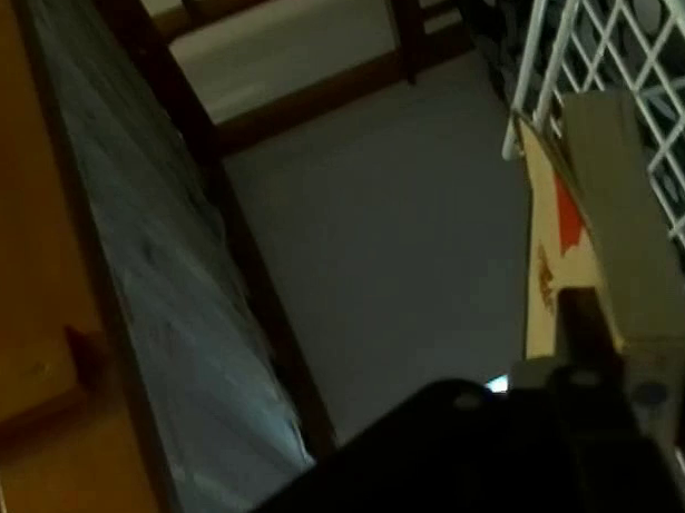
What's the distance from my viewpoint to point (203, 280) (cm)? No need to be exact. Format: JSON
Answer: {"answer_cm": 132}
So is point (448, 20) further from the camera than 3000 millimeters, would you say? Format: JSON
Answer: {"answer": false}
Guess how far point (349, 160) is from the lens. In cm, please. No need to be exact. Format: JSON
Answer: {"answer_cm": 197}
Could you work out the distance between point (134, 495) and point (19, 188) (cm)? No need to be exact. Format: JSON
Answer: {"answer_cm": 27}
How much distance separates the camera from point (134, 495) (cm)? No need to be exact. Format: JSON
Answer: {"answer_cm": 54}
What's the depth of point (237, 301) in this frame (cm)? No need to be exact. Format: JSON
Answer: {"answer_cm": 156}
